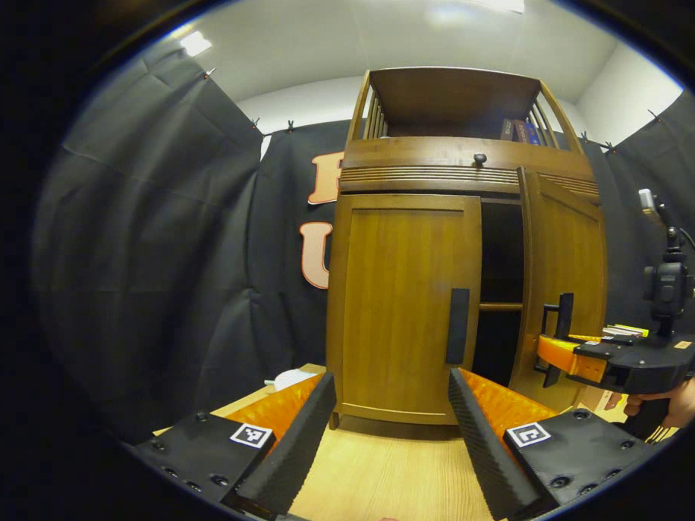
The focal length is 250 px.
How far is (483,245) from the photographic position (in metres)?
0.387

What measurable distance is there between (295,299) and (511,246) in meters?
0.937

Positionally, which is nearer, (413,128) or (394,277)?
(394,277)

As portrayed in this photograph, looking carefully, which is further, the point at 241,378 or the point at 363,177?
the point at 241,378

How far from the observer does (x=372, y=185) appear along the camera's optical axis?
18.07 inches

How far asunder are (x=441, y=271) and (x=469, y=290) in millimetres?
69

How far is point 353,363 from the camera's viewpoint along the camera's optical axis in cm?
44.5

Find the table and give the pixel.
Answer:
(392, 473)

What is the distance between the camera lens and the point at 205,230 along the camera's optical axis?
0.877 meters

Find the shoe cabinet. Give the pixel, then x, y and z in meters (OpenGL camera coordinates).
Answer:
[468, 170], at (0.226, 0.203, -0.398)

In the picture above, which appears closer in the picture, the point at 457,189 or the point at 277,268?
the point at 457,189

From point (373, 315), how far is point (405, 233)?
0.181 m

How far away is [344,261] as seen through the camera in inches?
18.02

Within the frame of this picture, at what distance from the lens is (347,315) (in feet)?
1.475

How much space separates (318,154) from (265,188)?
32.8 centimetres

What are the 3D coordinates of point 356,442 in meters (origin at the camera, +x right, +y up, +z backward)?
(-0.005, -0.501, -0.435)

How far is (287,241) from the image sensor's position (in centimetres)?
111.8

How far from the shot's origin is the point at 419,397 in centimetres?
40.1

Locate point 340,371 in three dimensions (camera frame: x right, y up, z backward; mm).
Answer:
(-23, -256, -451)
